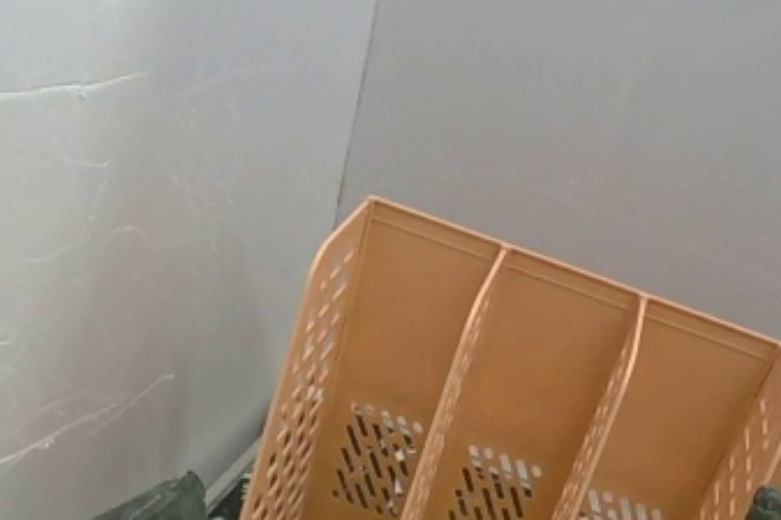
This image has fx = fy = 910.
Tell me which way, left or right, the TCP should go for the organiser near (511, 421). right
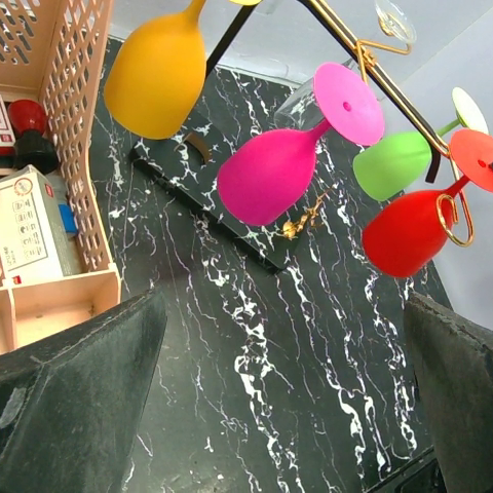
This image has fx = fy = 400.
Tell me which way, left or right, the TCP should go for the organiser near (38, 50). left
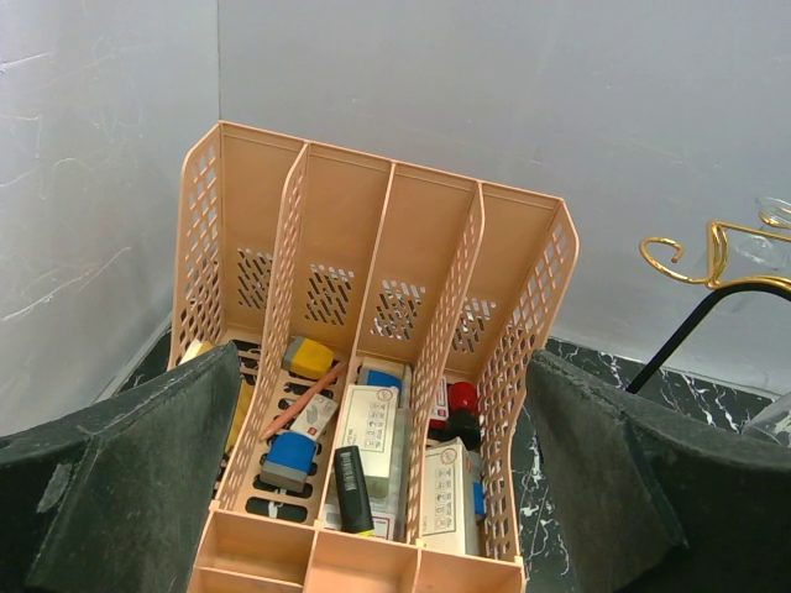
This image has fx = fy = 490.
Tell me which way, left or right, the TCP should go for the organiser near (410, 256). right
